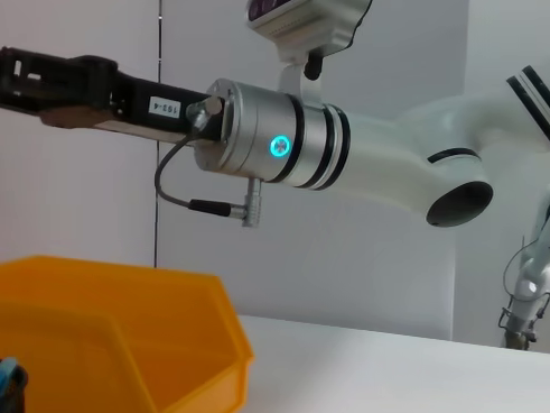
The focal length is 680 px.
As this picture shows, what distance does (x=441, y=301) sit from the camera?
85.3 cm

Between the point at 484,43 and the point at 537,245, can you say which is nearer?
the point at 537,245

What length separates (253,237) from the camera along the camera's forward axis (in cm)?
91.1

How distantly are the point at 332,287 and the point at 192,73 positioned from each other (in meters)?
0.342

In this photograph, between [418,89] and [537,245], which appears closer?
[418,89]

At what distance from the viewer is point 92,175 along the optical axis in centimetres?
79.7

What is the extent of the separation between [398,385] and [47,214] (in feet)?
1.308

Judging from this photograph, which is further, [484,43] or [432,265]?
[484,43]

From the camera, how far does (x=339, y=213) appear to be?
0.874 meters

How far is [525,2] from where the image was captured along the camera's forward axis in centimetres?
232.9

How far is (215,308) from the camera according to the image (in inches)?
21.15

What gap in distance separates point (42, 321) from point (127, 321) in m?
0.131

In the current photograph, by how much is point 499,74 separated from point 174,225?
1792mm

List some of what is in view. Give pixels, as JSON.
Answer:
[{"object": "bin", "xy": [130, 356]}]

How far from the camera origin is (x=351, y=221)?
34.29 inches

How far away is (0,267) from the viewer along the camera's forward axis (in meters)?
0.568

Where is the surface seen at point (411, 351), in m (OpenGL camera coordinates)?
(0.153, -0.162, -0.769)

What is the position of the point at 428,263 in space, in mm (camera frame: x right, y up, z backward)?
(191, -70, -850)
